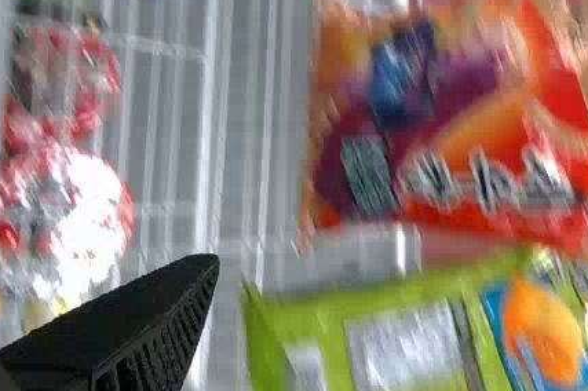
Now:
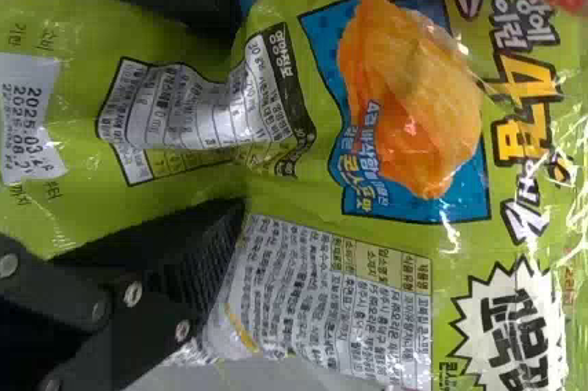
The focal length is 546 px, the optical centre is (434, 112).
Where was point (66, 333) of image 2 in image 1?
out of view
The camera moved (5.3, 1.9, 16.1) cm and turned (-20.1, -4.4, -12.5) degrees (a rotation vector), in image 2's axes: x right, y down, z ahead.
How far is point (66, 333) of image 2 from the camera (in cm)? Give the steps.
Same point in image 1: out of view, so can't triangulate
Depth: about 10.3 cm
